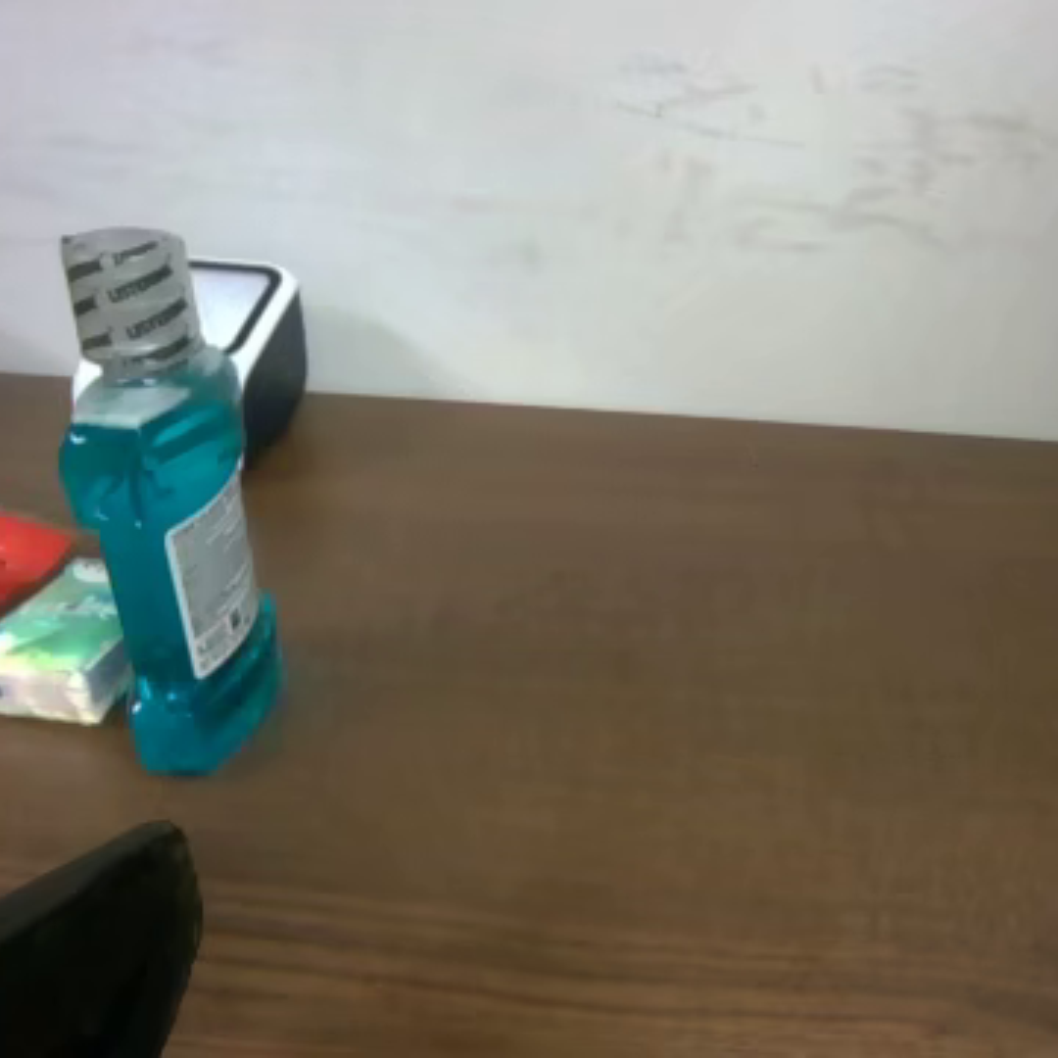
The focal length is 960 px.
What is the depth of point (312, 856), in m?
0.303
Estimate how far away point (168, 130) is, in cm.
55.7
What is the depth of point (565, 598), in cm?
43.9
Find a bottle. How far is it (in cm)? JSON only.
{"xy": [151, 456], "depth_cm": 27.3}
